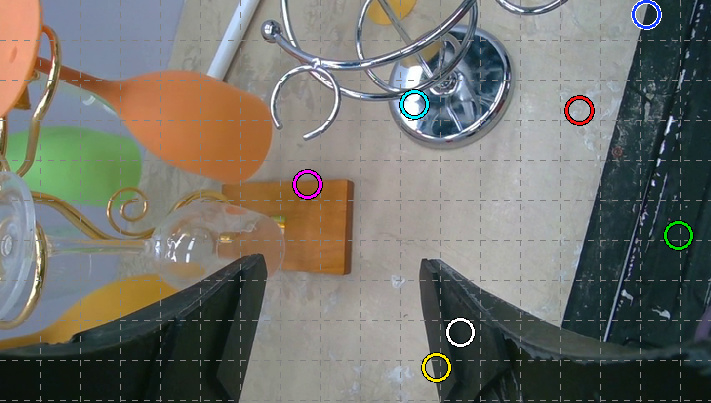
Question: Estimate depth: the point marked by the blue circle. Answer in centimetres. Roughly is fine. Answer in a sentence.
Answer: The camera sees the point marked by the blue circle at a depth of 37 centimeters.

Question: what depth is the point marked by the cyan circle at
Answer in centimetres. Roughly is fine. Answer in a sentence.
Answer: The distance from the camera to the point marked by the cyan circle is 44 centimeters.

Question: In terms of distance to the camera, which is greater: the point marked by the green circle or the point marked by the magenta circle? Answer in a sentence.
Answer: Of the pair the point marked by the green circle and the point marked by the magenta circle, the one farther out is the point marked by the magenta circle.

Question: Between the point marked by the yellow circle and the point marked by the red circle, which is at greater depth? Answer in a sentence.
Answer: Of the point marked by the yellow circle and the point marked by the red circle, the one farther from the camera is the point marked by the red circle.

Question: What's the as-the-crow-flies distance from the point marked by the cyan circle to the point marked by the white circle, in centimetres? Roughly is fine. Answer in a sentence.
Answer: The point marked by the cyan circle and the point marked by the white circle are 38 centimeters apart.

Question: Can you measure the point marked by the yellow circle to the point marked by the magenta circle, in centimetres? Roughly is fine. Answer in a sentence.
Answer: distance from the point marked by the yellow circle to the point marked by the magenta circle is roughly 38 centimeters

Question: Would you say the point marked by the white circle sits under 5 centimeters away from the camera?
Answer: no

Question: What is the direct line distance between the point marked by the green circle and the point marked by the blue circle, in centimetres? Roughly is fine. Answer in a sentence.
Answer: The distance from the point marked by the green circle to the point marked by the blue circle is 23 centimeters.

